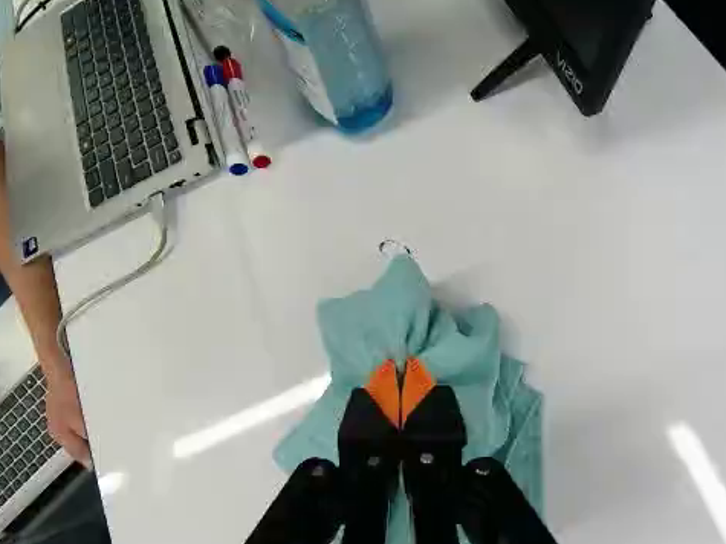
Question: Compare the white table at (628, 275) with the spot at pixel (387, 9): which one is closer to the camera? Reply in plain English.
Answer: The white table at (628, 275), by the look of it.

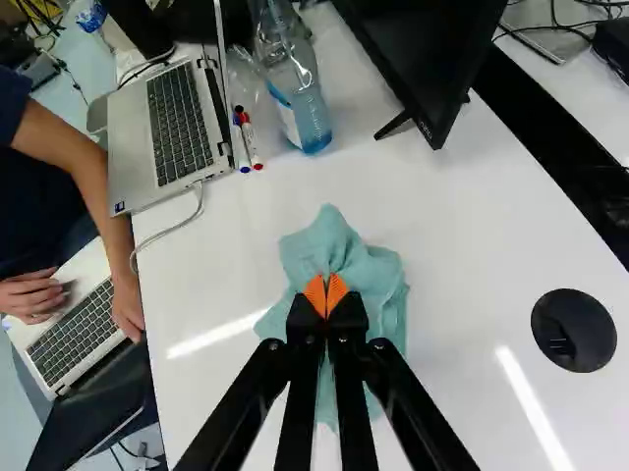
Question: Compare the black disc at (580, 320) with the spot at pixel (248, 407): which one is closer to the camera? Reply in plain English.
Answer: The spot at pixel (248, 407), by the look of it.

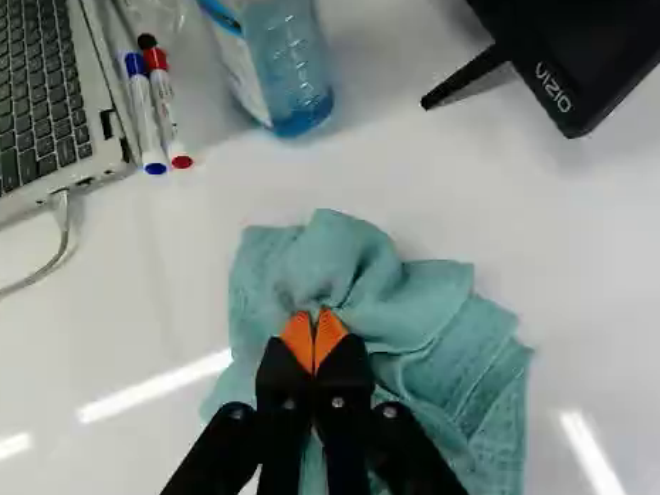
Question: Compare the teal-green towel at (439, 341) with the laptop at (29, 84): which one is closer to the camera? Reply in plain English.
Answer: The teal-green towel, by the look of it.

